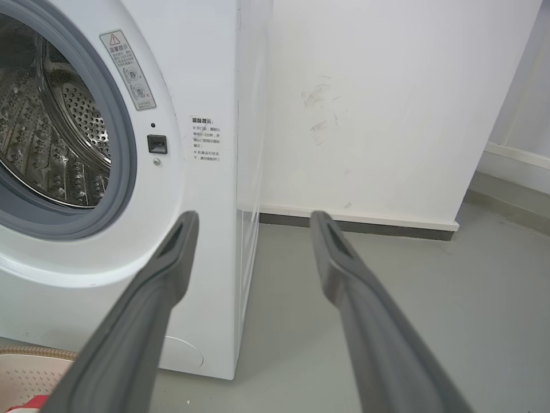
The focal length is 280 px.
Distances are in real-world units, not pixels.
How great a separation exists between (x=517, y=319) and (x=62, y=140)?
1.261 meters

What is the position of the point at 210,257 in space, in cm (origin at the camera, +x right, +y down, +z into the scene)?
(-8.9, 7.0, 38.4)

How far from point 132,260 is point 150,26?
320 mm

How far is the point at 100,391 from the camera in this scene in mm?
51

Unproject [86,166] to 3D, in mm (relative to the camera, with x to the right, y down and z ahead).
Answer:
(-498, -106, 705)

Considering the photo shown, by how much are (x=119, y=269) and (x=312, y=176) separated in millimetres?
683

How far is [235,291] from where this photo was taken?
0.423 metres

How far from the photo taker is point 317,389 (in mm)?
565

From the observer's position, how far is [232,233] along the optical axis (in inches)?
14.30

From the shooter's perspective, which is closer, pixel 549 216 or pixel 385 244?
pixel 385 244

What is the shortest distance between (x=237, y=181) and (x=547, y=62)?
1.499 meters

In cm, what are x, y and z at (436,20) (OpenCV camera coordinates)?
(41.3, -47.8, 74.0)

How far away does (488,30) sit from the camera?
2.445 ft

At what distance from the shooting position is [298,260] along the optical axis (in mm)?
905

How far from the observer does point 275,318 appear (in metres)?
0.709

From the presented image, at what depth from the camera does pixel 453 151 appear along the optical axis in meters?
0.902

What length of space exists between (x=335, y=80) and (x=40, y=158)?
2.603 ft

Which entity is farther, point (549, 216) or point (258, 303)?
point (549, 216)

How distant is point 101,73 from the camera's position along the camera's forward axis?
29.1cm

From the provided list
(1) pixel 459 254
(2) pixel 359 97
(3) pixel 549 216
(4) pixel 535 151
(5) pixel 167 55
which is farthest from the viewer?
(4) pixel 535 151

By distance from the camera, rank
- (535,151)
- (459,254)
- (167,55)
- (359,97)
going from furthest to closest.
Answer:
1. (535,151)
2. (459,254)
3. (359,97)
4. (167,55)

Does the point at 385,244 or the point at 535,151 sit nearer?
the point at 385,244

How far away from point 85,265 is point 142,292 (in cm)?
46.2
